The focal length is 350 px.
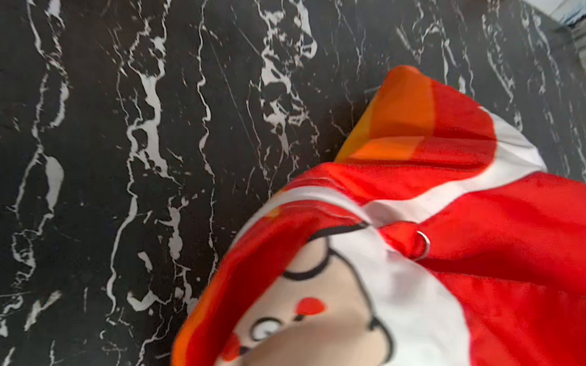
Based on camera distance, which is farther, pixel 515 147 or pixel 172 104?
pixel 515 147

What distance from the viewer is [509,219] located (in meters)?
0.22

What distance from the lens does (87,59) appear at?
18.6 centimetres

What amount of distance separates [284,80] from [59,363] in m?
0.23

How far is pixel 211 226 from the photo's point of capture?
0.21m

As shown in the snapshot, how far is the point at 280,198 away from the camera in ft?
0.56

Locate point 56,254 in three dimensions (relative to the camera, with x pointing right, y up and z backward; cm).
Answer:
(-11.8, -3.4, -15.3)

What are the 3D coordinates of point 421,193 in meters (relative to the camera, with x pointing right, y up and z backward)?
(0.065, -0.006, -0.208)

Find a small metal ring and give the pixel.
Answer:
(422,244)

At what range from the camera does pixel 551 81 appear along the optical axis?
0.60m

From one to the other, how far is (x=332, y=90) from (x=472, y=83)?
22.4cm

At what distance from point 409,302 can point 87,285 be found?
14.8 centimetres

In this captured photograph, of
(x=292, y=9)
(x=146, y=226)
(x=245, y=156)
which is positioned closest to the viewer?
(x=146, y=226)

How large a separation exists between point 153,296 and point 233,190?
82mm

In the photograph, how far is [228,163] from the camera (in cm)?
23.0

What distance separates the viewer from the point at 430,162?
8.73 inches

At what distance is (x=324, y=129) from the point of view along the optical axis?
29.4 centimetres

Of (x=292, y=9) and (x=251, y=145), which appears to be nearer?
(x=251, y=145)
